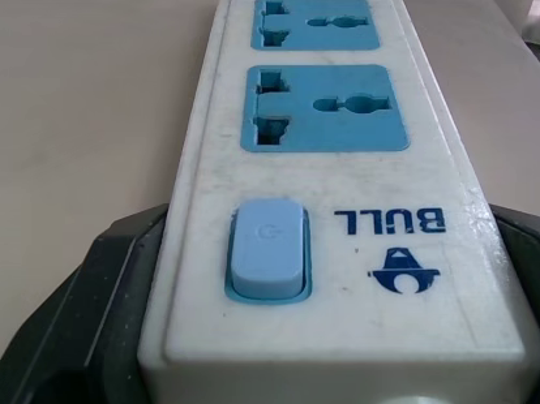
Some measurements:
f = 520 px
Prompt: Where would the pale blue switch be in the camera's coordinate system (x right, y down, z forward)? Give x, y, z in metres.
Response: (-0.001, 0.010, 0.075)

